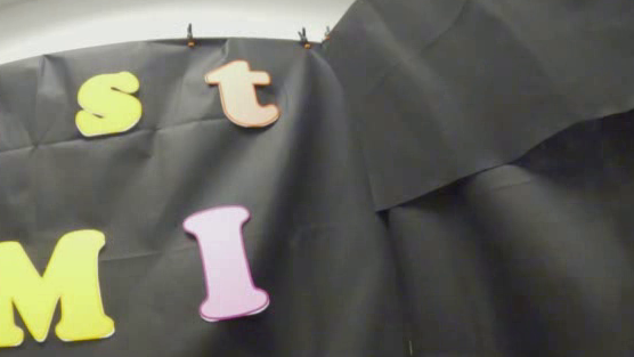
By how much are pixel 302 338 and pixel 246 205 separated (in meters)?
0.40

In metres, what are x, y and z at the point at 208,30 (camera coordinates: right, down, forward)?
(-0.354, -0.673, 1.277)

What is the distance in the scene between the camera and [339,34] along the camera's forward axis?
1215mm

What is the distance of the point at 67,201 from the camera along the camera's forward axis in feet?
2.60

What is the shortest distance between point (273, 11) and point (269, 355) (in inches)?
61.55

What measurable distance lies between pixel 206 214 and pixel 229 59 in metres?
0.63

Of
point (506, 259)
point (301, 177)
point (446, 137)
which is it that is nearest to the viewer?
point (506, 259)

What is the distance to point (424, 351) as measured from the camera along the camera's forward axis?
789 mm

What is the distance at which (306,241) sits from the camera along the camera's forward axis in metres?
0.93

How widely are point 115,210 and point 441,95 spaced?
2.877 ft

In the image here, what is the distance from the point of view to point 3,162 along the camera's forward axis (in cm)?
75.7

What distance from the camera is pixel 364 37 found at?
1.10 meters

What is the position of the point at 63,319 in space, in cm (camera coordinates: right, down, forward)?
(-58.9, 35.6, 64.2)

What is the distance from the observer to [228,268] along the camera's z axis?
831 mm

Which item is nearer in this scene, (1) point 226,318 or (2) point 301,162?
(1) point 226,318

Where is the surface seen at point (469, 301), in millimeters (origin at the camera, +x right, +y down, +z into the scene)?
(349, 267, 715)

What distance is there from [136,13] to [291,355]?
1.64 meters

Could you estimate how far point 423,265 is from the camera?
2.749 feet

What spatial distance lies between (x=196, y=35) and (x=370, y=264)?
41.81 inches

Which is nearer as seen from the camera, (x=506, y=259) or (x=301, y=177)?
(x=506, y=259)

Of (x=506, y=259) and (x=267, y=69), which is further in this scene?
(x=267, y=69)

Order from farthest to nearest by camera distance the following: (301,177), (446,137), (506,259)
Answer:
(301,177)
(446,137)
(506,259)

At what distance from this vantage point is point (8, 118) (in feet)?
2.70
